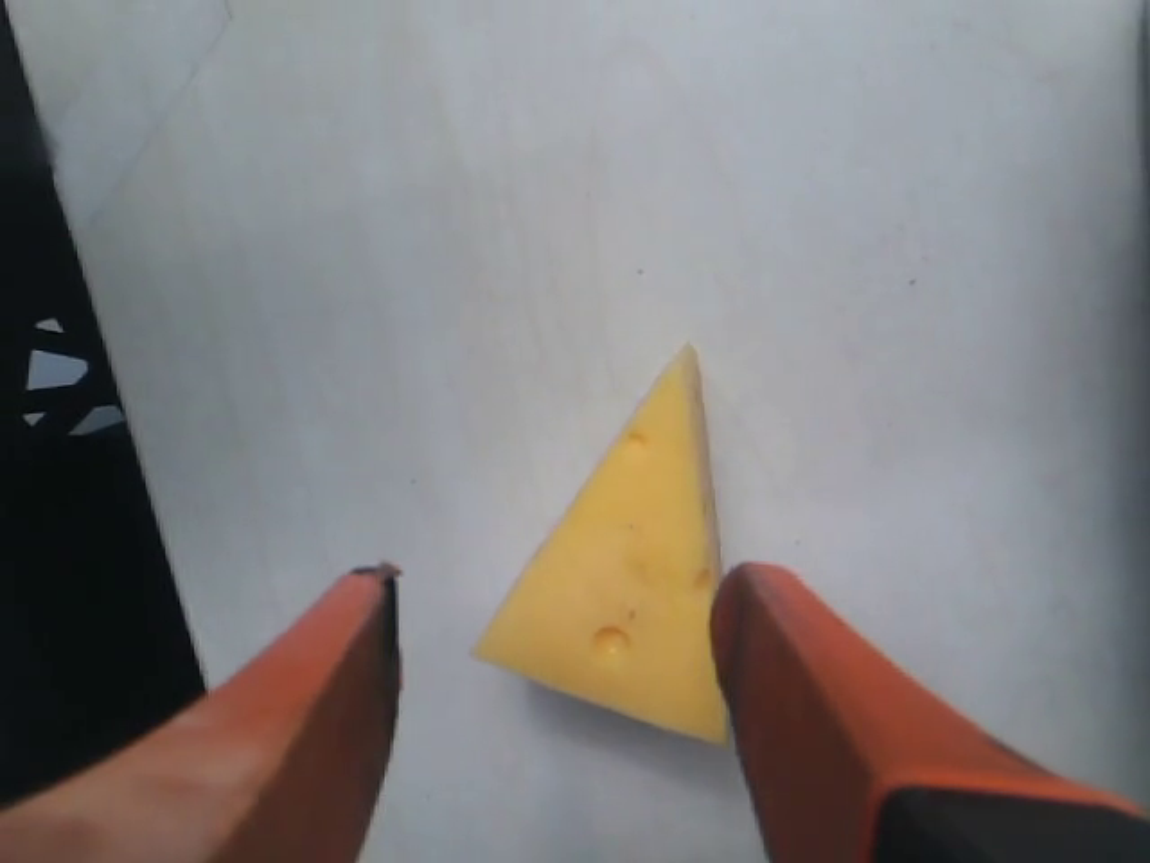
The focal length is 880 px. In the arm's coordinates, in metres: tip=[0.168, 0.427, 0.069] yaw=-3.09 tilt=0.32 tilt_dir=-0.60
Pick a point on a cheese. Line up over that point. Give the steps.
Cheese: pixel (629, 560)
Spot straight below the gripper: (623, 532)
Error right in the image: about 0.001 m
Error up in the image: about -0.004 m
Image right, in the arm's axes = (cos(yaw), sin(yaw)) = (cos(-3.09), sin(-3.09)) = (-0.999, -0.052)
Image up, in the arm's axes = (-sin(yaw), cos(yaw)) = (0.052, -0.999)
Move = error right * image right + error up * image up = 0.001 * (-0.999, -0.052) + (-0.004) * (0.052, -0.999) = (-0.001, 0.004) m
Target = tip + move = (0.168, 0.427) + (-0.001, 0.004) = (0.167, 0.431) m
Distance to move = sqrt((-0.001)^2 + 0.004^2) = 0.004 m
Already lined up (within 0.02 m)? 0.004 < 0.02, so yes
